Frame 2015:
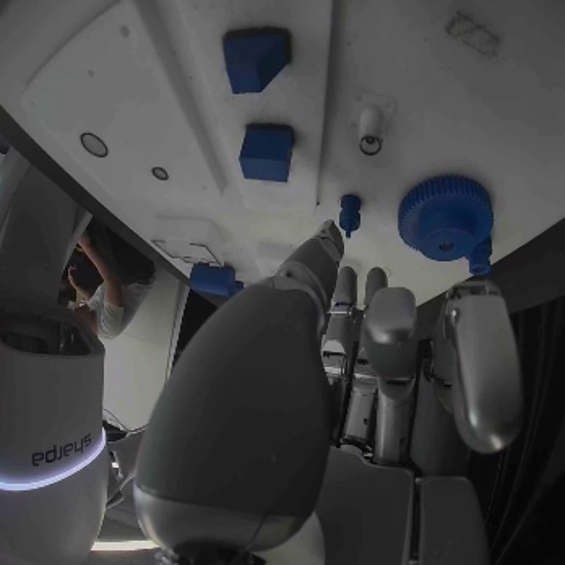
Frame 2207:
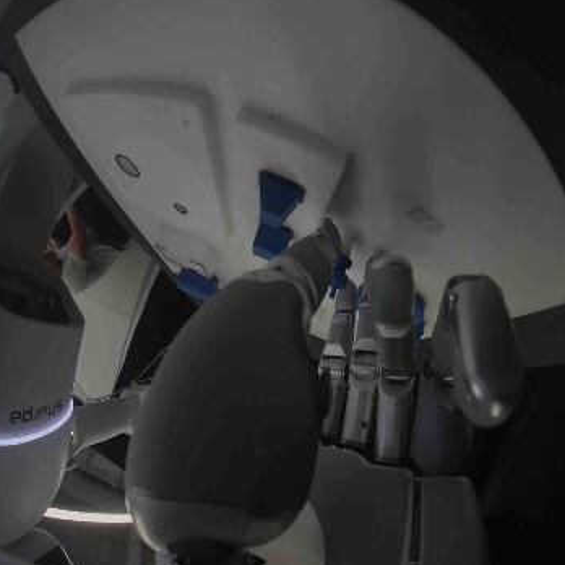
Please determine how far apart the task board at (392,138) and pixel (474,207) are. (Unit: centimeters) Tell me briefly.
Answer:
4.7 centimeters or so.
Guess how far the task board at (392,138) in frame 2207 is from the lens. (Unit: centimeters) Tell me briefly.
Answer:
It's roughly 7.7 centimeters from the lens.
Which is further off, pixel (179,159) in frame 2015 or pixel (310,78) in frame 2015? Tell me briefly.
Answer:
That would be pixel (179,159) in frame 2015.
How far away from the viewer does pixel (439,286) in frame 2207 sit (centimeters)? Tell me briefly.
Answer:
Roughly 13.5 centimeters.
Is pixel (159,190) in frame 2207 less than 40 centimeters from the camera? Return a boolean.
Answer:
True
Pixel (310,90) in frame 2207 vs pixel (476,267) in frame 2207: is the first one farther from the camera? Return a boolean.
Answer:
False
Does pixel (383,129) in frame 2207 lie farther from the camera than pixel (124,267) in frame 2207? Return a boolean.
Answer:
False
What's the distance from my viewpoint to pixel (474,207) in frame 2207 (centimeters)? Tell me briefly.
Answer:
Close to 7.7 centimeters.
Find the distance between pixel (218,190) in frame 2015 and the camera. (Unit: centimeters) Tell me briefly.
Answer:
Pixel (218,190) in frame 2015 sits about 14.9 centimeters away.
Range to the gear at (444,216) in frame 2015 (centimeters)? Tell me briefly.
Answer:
Maybe 10.3 centimeters.
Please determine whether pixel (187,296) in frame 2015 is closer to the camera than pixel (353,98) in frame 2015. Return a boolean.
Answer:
False
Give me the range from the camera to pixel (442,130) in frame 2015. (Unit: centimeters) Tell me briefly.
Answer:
Somewhere near 7.8 centimeters.
